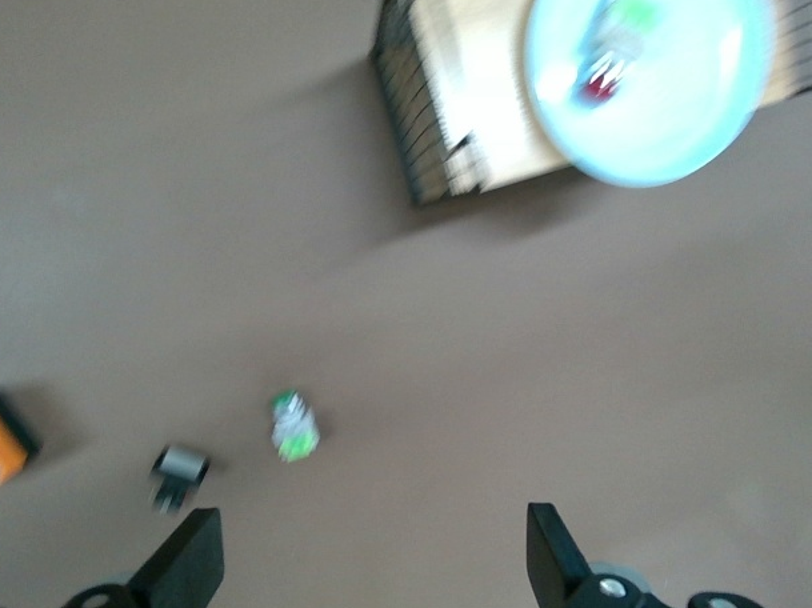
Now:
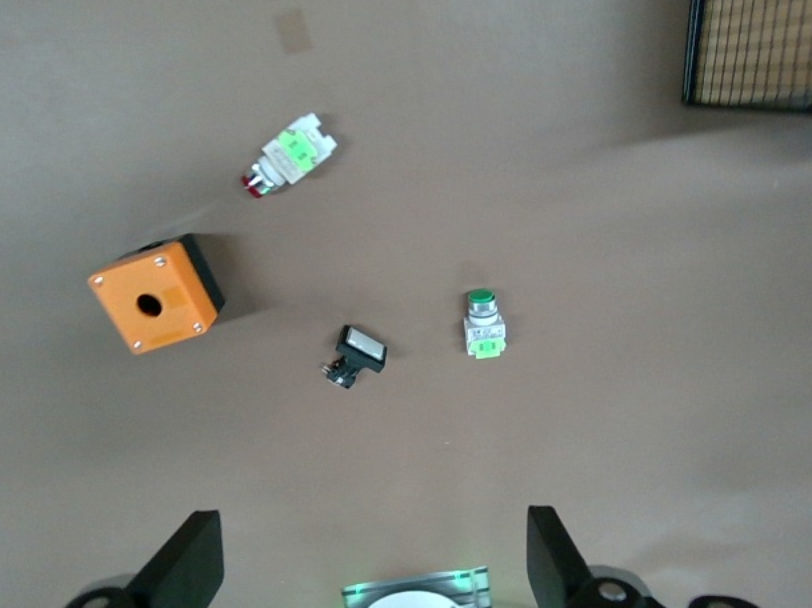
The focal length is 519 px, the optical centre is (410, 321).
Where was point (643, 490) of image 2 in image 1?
[511, 561]
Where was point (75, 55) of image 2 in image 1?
out of view
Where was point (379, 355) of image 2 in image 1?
[196, 474]
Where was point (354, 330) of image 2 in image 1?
[171, 452]
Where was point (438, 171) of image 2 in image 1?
[217, 295]
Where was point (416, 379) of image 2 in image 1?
[248, 489]
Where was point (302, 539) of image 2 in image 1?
out of view
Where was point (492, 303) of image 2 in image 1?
[295, 400]
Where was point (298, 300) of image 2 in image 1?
[115, 434]
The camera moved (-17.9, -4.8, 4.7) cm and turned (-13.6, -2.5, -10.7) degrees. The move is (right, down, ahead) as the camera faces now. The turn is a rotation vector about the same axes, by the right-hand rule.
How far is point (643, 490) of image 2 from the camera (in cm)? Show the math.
Match in image 1: (511, 561)
Lens distortion: small
Corrected for the turn = (511, 561) rotated by (13.6, 2.5, 10.7) degrees = (494, 441)
Parallax in x = 494 − 643 = -149 px
Pixels from centre = 494 − 410 = 84 px
Depth = (focal length × move right − pixels from centre × move ahead) ÷ parallax = (519 × (-17.9) − 84 × 4.7) ÷ (-149) = (-9290.1 − 394.8) ÷ (-149) = -9684.9 ÷ (-149) = 65.0 cm
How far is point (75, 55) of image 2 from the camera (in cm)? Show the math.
Match in image 1: out of view, so can't triangulate
Estimated depth ≈ 40.7 cm
